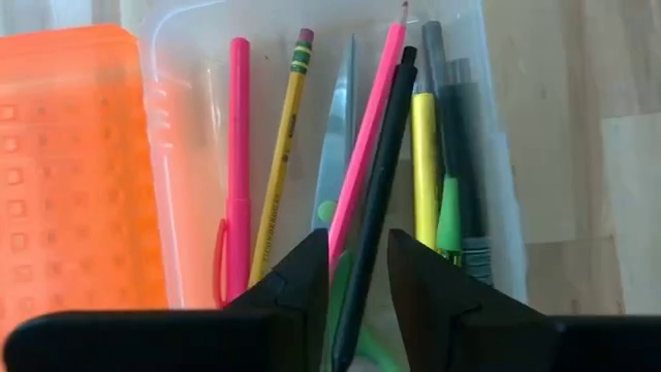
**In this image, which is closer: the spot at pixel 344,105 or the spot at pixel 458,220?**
spot at pixel 458,220

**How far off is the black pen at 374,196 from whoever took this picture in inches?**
5.5

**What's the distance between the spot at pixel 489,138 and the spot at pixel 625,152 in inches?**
2.1

